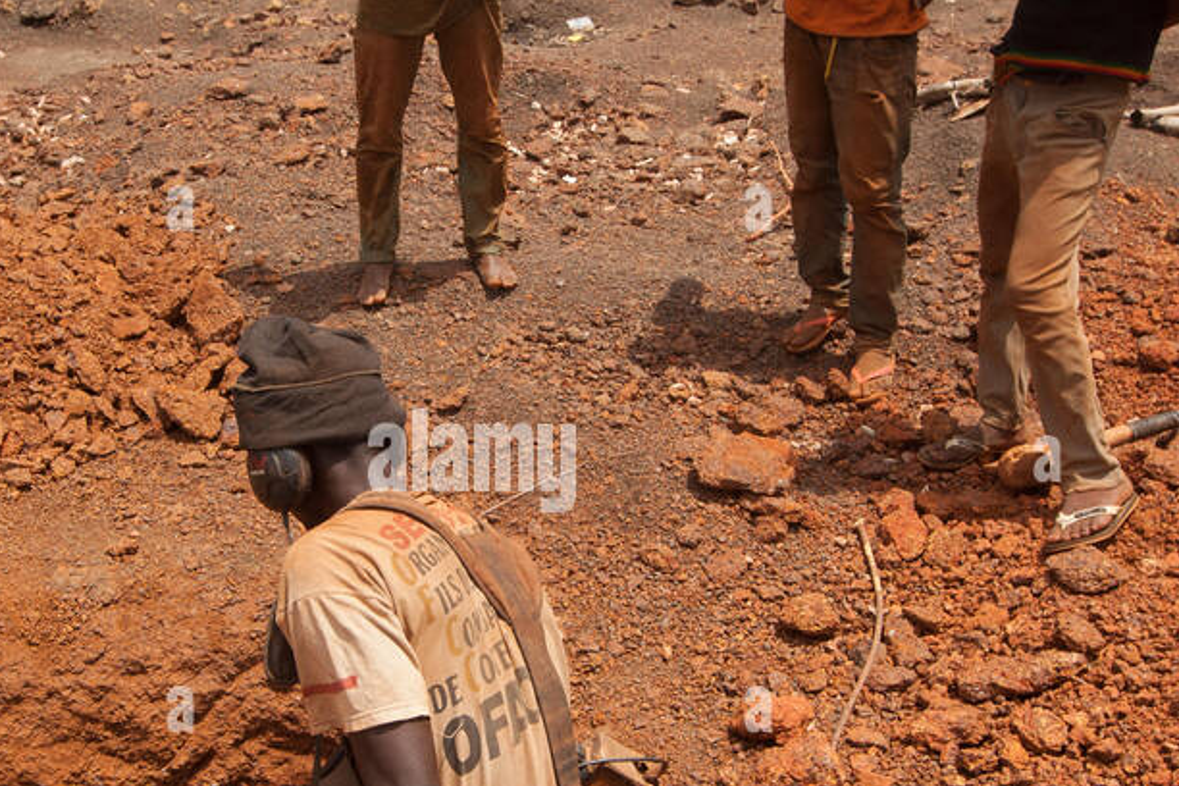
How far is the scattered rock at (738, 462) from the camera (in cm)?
455.5
